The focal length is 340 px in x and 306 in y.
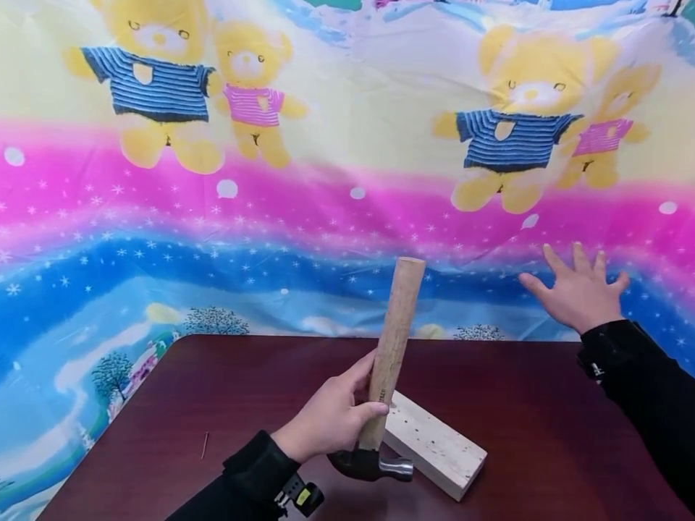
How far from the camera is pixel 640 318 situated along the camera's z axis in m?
0.690

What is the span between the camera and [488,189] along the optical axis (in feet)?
1.970

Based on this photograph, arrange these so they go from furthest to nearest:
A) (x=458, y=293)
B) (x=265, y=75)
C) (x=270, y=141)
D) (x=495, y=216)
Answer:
1. (x=458, y=293)
2. (x=495, y=216)
3. (x=270, y=141)
4. (x=265, y=75)

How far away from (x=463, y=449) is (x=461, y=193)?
473mm

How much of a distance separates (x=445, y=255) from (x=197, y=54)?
589 mm

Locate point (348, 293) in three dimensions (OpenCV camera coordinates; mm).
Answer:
(2, 83, 770)

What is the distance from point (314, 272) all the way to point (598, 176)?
59.1cm

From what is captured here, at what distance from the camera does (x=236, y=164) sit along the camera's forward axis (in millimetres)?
664

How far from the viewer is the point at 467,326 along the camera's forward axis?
820 millimetres

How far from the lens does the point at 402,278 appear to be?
39.2 centimetres

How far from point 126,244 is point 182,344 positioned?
309mm

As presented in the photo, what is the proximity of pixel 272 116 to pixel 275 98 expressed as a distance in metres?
0.028

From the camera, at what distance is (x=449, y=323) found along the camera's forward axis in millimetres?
825

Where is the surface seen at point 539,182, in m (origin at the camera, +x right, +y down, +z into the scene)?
(0.346, -0.155, 0.597)

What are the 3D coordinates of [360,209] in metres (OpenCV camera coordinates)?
(0.025, -0.107, 0.653)

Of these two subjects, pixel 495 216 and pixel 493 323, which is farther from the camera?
pixel 493 323

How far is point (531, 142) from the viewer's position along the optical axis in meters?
0.539

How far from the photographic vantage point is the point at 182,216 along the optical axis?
65.8 centimetres

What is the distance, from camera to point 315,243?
2.259 feet

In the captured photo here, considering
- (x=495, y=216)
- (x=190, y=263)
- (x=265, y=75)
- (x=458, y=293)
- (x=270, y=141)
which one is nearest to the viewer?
(x=265, y=75)

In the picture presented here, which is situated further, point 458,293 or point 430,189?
point 458,293

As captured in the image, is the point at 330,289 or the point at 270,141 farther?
the point at 330,289

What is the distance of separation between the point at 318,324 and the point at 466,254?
1.255ft
